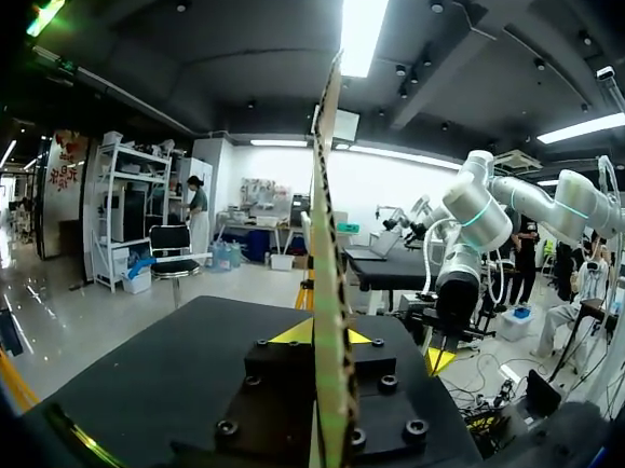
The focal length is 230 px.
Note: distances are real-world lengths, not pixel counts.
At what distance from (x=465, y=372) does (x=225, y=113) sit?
593.7 cm

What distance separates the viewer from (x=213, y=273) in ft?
11.226

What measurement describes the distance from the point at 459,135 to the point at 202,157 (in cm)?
592.2

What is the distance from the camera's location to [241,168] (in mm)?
4930

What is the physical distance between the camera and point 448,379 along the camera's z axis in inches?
46.39

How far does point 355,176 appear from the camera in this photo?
15.375 ft

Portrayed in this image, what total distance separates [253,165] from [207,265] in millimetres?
2496

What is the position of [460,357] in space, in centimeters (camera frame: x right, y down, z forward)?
(123.5, 104.4, 141.2)

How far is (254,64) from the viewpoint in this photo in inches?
110.76

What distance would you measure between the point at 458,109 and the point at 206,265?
5519 millimetres

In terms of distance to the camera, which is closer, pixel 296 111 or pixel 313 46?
pixel 313 46

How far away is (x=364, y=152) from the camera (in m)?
4.707

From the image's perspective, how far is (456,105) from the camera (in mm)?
3117

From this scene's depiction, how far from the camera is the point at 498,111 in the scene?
2713 millimetres

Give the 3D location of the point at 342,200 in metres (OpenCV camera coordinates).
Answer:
(0.626, -0.711, 4.689)

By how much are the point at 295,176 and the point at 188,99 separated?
2.801 m

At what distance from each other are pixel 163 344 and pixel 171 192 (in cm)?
358.0

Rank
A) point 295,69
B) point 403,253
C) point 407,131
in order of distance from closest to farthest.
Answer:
1. point 403,253
2. point 295,69
3. point 407,131

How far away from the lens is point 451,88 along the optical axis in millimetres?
2671

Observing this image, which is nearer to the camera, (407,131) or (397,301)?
(397,301)

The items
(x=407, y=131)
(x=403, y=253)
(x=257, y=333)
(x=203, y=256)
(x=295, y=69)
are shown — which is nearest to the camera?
(x=257, y=333)

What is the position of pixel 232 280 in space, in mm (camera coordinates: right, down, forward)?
(-1192, 694, 3203)

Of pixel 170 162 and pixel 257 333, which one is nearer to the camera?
pixel 257 333
